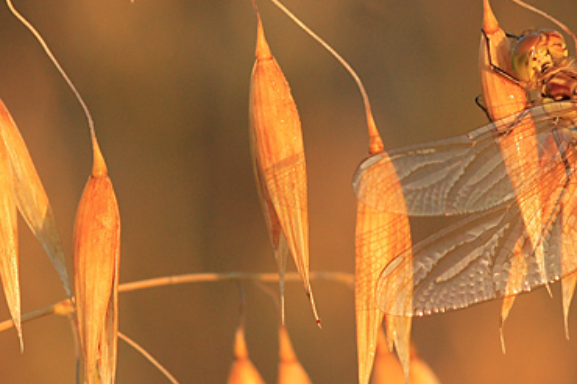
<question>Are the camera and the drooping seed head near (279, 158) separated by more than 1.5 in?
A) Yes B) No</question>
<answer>A) Yes</answer>
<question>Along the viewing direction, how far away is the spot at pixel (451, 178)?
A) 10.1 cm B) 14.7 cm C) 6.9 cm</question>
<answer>A) 10.1 cm</answer>
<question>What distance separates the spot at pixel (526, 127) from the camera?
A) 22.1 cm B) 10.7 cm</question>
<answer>B) 10.7 cm</answer>
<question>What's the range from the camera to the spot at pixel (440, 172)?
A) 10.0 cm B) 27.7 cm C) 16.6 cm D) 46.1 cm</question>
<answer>A) 10.0 cm</answer>
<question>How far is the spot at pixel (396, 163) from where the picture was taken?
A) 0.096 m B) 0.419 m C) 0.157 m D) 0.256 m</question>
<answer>A) 0.096 m</answer>
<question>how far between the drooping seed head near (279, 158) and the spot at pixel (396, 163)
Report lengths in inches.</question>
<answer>0.5 in</answer>
